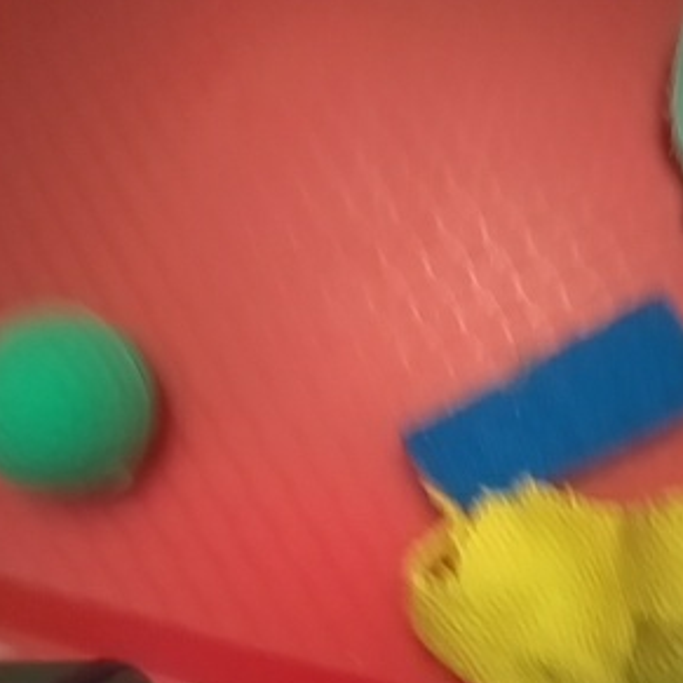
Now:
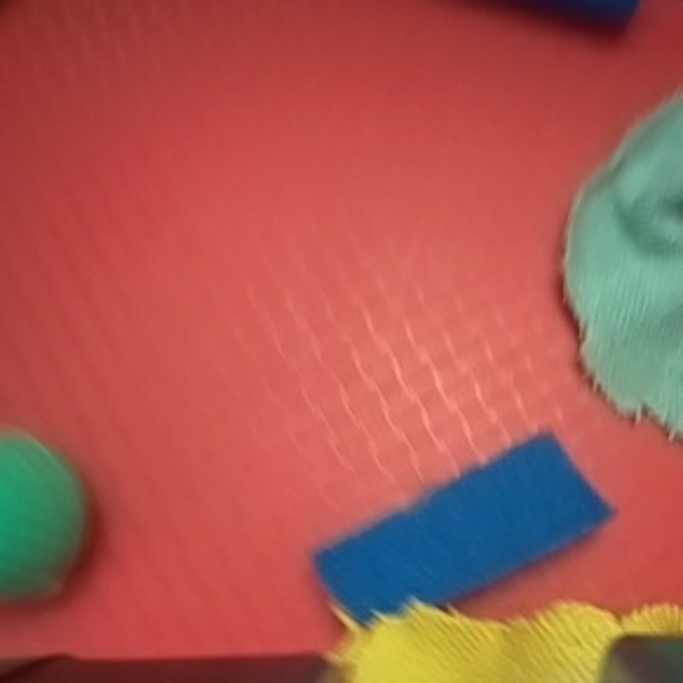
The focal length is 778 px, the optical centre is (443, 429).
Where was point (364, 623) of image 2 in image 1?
[466, 506]
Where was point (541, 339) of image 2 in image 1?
[645, 193]
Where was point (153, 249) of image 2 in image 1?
[209, 108]
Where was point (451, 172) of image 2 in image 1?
[538, 5]
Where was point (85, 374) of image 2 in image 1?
[144, 249]
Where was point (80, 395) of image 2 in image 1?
[140, 272]
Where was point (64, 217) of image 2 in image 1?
[109, 77]
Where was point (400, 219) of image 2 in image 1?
[481, 61]
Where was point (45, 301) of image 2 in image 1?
[95, 171]
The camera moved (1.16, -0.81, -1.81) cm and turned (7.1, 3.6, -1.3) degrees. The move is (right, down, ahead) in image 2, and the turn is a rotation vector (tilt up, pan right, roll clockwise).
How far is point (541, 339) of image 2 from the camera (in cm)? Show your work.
Match in image 1: (645, 193)
Lens distortion: small
Without the rotation = (645, 193) rotated by (-7.1, -3.6, 1.3) degrees = (593, 301)
Shift in x = 593 - 541 = 52 px
Pixels from centre = 593 - 443 = 150 px
Depth = (focal length * move right - pixels from centre * move ahead) / shift = (778 * 1.16 - 150 * (-1.81)) / 52 = (902.48 - (-271.5)) / 52 = 1173.98 / 52 = 22.6 cm
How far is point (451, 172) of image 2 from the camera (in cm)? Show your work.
Match in image 1: (538, 5)
Lens distortion: too large to triangulate
Depth by eye: about 22.9 cm
